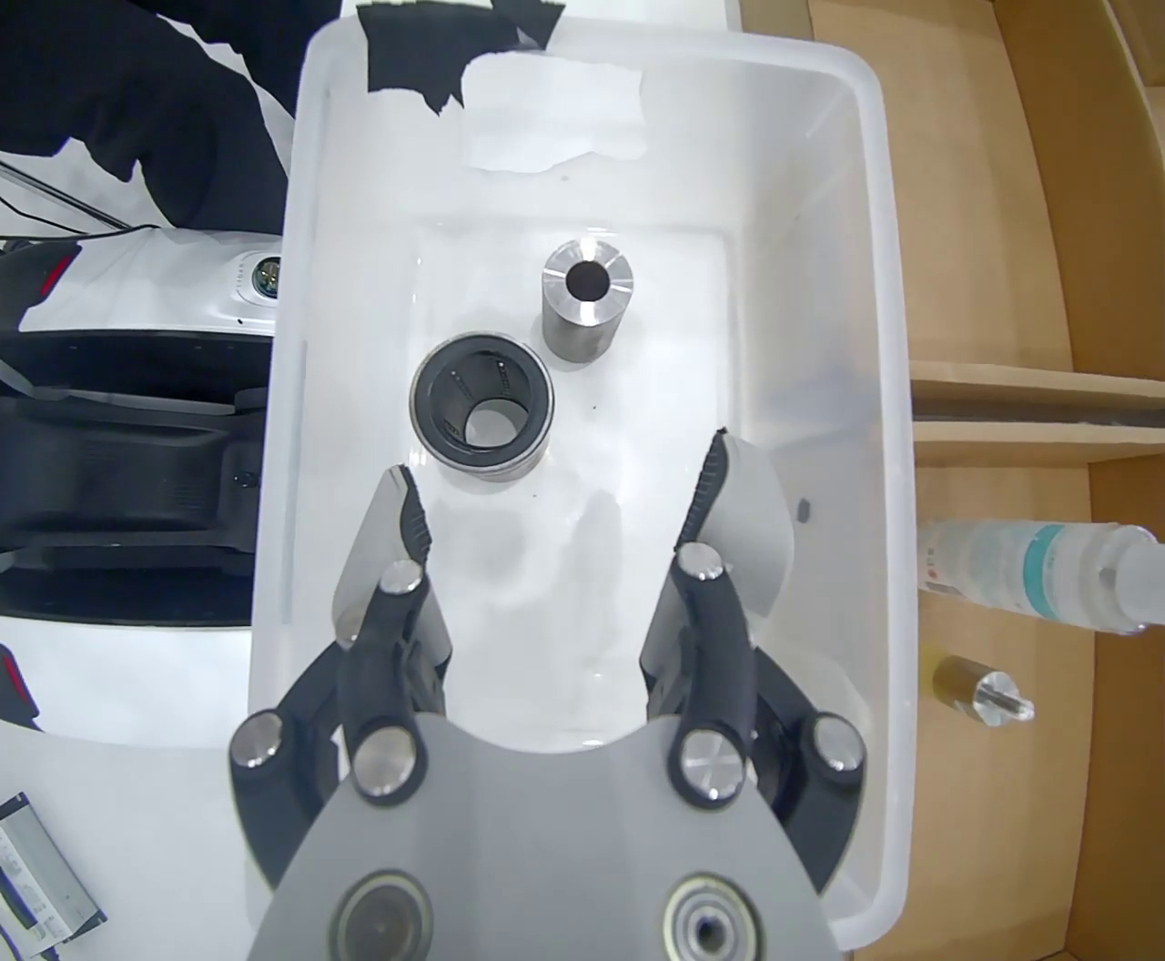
Operator: Setting something down next to the dark bearing at (475, 379) but not between the dark sleeve at (171, 125) and the dark bearing at (475, 379), which side of the dark bearing at (475, 379) should it go, left or right?
Robot: right
Operator: Imagine a barrier running down the left edge of the frame. Which would be nearer to it sideways, the plain grey metal cylinder at (588, 281) or the dark sleeve at (171, 125)?
Robot: the dark sleeve
Operator: Pulled directly away from the camera, would the dark bearing at (475, 379) lead the way ahead of the dark sleeve at (171, 125)?
Robot: no
